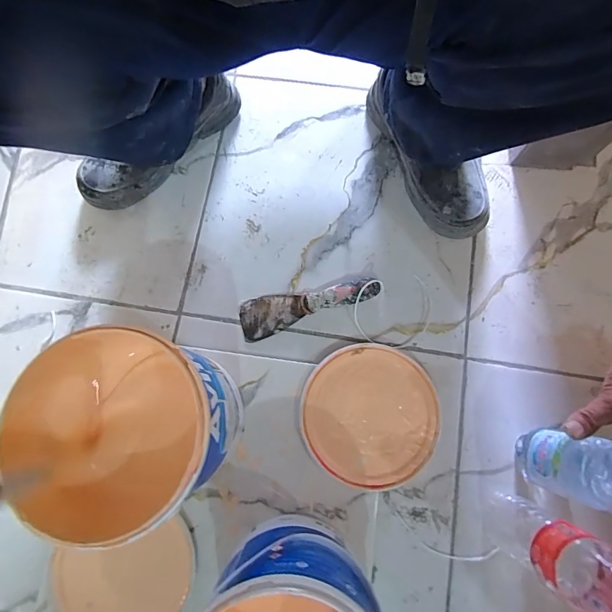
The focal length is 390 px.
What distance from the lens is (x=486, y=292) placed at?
21.95 inches

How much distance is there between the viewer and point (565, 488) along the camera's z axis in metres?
0.405

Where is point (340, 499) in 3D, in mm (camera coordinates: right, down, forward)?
(44, 242, 494)

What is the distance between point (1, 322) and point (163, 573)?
414mm

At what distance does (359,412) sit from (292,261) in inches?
9.06

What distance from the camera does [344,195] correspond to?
59.4 cm

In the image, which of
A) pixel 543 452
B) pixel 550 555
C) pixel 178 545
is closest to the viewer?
pixel 550 555

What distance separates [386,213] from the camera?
0.588m

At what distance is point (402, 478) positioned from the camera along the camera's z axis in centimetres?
49.4

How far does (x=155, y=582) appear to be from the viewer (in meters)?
0.476

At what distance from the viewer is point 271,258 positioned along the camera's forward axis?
0.578 metres

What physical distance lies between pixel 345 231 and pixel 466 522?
1.357ft

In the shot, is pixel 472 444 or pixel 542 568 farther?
pixel 472 444

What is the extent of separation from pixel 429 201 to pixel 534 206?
169 mm

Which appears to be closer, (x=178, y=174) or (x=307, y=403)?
(x=307, y=403)

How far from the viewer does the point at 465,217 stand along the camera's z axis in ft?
1.754

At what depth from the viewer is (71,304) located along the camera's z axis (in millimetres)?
573

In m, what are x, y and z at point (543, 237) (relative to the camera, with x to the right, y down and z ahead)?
(0.344, -0.100, 0.573)

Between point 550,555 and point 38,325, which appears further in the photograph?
point 38,325

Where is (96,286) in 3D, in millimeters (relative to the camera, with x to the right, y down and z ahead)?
(-307, -28, 578)

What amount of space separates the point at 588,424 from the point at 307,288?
0.354m

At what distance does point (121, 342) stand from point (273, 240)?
0.263 meters

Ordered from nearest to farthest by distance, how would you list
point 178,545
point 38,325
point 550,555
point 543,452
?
1. point 550,555
2. point 543,452
3. point 178,545
4. point 38,325
